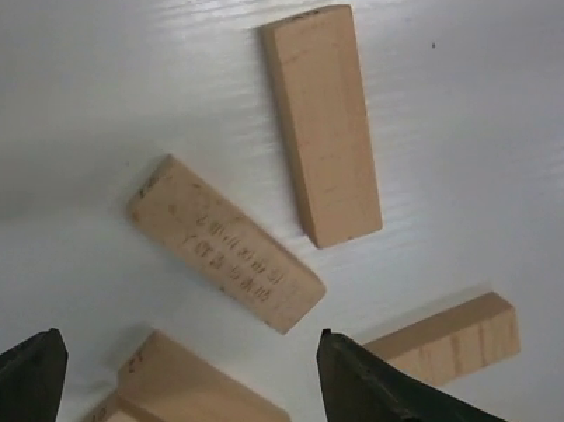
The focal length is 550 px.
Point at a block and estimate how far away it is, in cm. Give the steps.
Position in the image: (312, 45)
Edge pixels: (304, 13), (351, 238)
Size in pixels = sqrt((351 - 304)^2 + (238 - 13)^2) = 230 px
True size ≈ 7.5 cm
Depth = focal length * true size / size in pixels = 550 * 7.5 / 230 = 17.9 cm
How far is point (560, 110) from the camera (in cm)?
19.9
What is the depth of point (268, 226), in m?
0.201
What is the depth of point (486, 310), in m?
0.224
